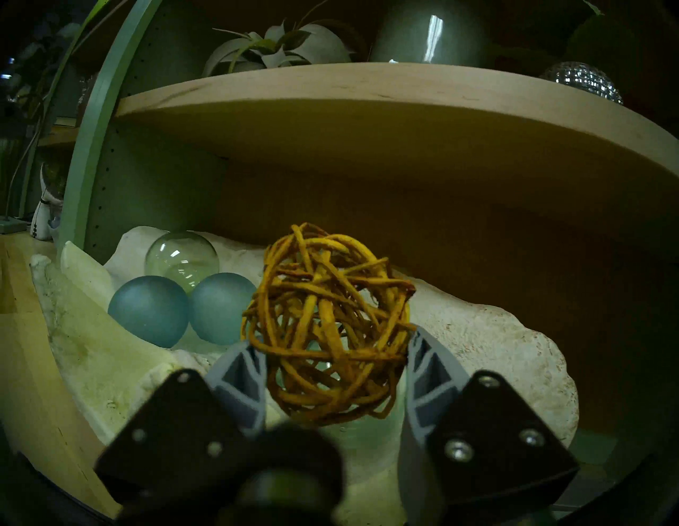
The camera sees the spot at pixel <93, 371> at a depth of 155 millimetres.
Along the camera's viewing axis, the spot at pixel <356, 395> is 91 millimetres out.
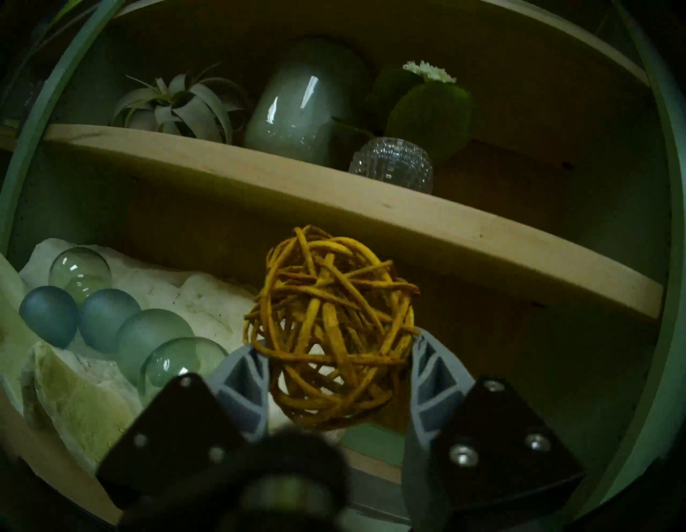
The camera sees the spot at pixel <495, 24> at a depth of 218 millimetres.
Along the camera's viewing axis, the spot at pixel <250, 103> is 376 millimetres out.
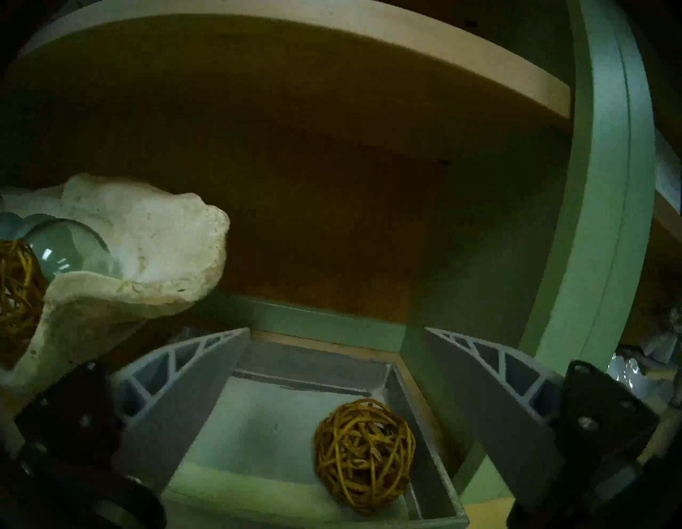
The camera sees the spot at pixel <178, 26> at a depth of 139 millimetres.
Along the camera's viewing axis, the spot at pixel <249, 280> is 441 millimetres out.
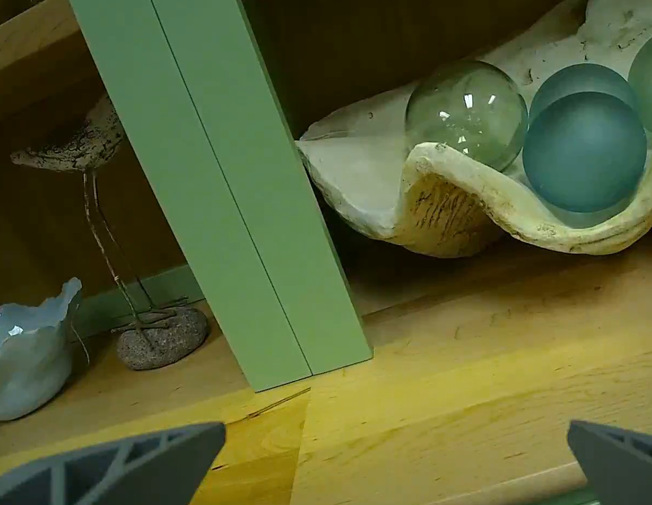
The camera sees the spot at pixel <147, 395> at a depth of 499 millimetres.
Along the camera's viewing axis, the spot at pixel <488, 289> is 445 millimetres out.
